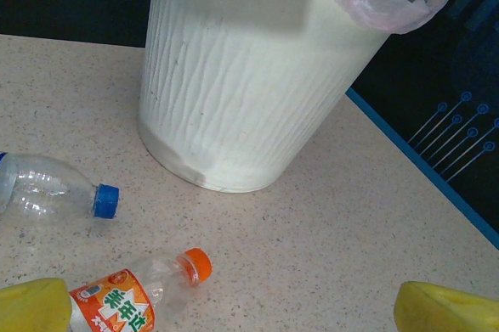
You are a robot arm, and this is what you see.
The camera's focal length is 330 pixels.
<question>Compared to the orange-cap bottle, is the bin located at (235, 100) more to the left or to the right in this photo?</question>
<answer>right</answer>
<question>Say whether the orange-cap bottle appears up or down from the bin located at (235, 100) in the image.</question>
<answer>down</answer>
